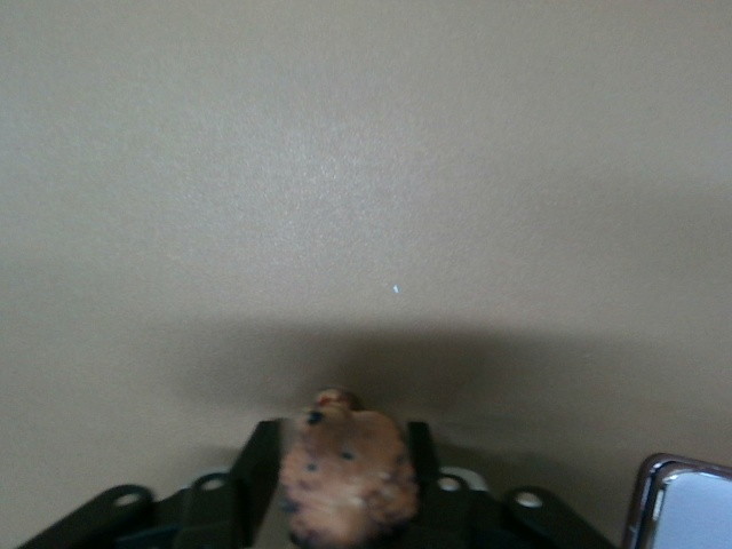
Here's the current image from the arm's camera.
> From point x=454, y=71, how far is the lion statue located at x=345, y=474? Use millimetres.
140 millimetres
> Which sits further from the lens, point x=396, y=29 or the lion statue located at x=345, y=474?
Point x=396, y=29
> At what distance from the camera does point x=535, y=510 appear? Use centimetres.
10.3 centimetres
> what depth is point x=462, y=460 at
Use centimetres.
16.6 centimetres
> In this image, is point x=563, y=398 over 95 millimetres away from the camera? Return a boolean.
True
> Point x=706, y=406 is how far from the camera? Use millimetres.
166 millimetres
